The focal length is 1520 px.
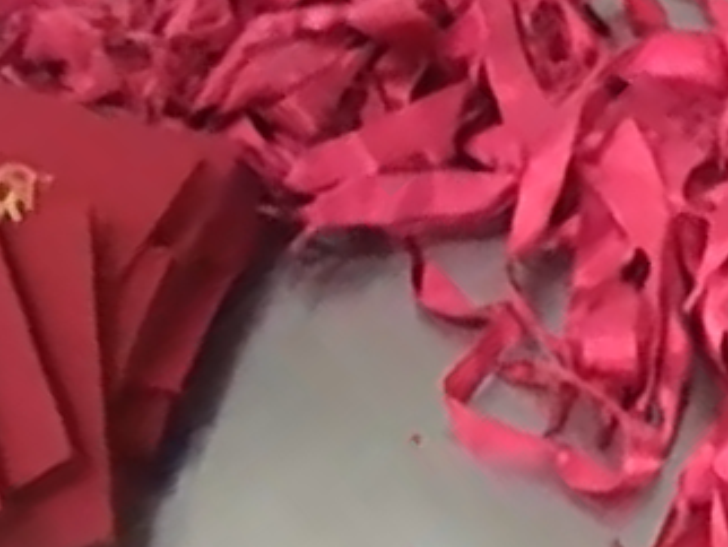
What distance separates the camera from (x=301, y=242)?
2.188 feet

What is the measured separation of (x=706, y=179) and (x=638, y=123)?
0.038 metres

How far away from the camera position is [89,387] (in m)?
0.563

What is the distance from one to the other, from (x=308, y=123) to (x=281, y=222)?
0.047 m

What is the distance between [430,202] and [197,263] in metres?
0.107

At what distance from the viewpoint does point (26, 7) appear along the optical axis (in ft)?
2.669

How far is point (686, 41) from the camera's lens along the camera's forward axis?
2.246ft

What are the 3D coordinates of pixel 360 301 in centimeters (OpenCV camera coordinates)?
(-0.2, 1.2, 67.3)

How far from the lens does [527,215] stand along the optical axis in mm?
645

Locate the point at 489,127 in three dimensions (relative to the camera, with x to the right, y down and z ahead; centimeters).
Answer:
(5.6, -6.5, 67.4)

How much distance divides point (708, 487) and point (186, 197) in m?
0.234

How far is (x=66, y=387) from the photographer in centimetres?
56.5

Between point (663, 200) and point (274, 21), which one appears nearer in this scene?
point (663, 200)

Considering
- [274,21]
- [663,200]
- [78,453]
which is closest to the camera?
[78,453]

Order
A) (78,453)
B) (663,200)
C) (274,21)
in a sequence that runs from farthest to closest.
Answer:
(274,21)
(663,200)
(78,453)

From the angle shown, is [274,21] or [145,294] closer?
[145,294]

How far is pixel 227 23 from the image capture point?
761mm

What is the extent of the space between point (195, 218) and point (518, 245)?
140mm

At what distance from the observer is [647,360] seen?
598 mm

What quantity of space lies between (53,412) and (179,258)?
89mm

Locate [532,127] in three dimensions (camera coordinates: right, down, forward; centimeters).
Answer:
(7.5, -6.5, 67.1)

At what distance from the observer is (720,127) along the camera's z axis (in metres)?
0.661
